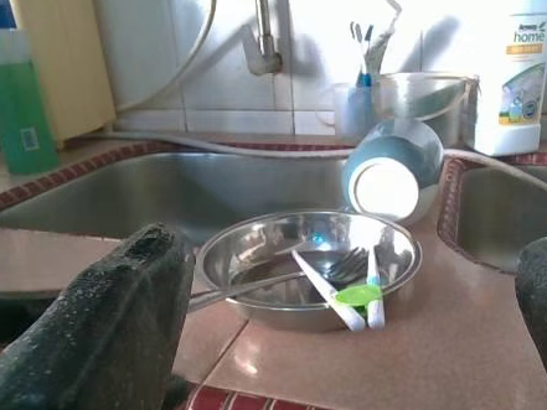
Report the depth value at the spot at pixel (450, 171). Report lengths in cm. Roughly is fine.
55 cm.
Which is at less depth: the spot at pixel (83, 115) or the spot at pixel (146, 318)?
The spot at pixel (146, 318).
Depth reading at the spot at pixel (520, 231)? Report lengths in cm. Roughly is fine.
60 cm.
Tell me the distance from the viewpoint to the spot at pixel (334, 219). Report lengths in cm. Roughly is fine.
38 cm.
